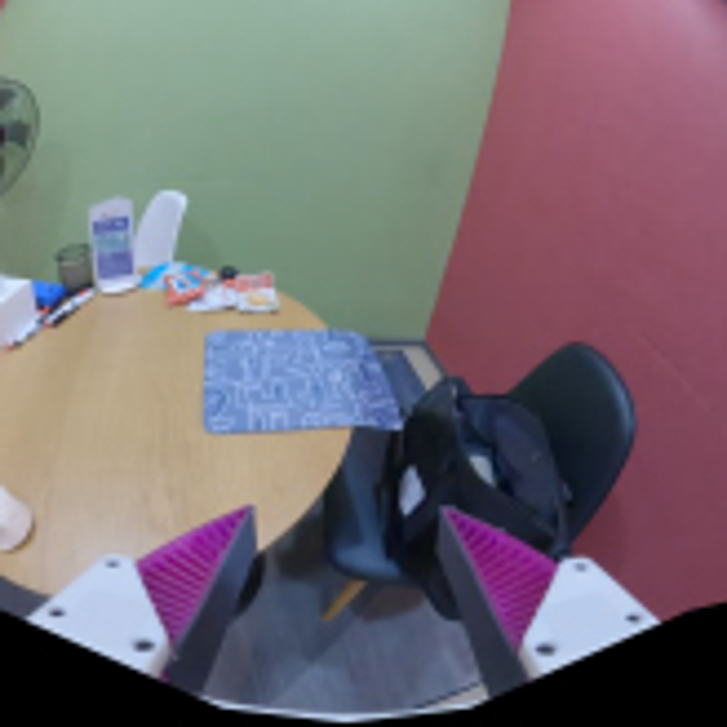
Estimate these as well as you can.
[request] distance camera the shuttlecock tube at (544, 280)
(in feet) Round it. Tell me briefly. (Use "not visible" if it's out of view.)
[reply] not visible
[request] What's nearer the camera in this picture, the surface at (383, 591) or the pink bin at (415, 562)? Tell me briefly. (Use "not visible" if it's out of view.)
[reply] not visible
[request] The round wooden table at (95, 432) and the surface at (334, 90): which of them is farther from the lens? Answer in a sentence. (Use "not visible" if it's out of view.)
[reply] Of the round wooden table at (95, 432) and the surface at (334, 90), the more distant from the viewpoint is the surface at (334, 90).
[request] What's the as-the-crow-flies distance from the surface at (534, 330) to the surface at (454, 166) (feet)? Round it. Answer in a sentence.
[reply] The segment joining the surface at (534, 330) and the surface at (454, 166) has a length of 3 feet.
